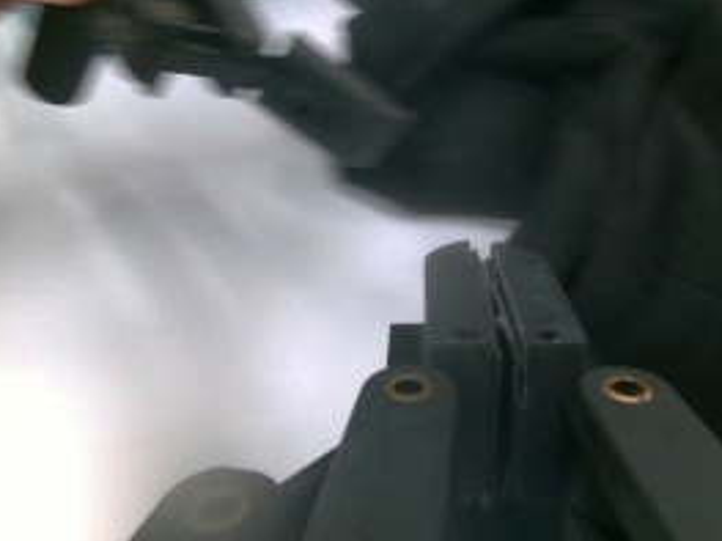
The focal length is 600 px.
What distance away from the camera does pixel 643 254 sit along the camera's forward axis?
0.632 feet

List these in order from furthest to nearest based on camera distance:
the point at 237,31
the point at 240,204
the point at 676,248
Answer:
the point at 240,204, the point at 676,248, the point at 237,31

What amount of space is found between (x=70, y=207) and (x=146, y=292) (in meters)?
0.067

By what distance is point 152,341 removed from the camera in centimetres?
21.5

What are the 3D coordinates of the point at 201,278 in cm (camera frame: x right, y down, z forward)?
(-5.8, 0.3, 22.8)

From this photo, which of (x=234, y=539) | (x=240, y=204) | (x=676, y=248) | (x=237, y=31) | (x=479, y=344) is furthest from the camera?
(x=240, y=204)

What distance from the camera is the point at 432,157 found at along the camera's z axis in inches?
9.17

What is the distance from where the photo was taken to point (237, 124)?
28.1 cm

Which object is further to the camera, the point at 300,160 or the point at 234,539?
the point at 300,160

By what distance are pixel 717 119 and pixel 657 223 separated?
0.066m

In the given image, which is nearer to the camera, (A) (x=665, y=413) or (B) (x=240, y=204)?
(A) (x=665, y=413)

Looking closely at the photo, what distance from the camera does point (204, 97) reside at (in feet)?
0.977

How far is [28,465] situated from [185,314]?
64 mm

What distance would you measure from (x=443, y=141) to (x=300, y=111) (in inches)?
3.38

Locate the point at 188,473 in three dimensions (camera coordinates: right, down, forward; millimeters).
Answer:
(-50, 60, 184)

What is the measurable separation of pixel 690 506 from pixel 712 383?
13.6 cm

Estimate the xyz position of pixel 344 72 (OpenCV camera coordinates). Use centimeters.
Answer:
(-0.4, -5.3, 15.9)

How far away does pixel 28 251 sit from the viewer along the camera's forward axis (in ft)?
0.830

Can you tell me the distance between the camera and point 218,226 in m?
0.243

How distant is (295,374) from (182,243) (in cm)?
7.9

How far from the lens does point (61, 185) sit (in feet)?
0.902

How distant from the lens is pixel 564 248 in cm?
19.7

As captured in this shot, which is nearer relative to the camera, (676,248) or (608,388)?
(608,388)
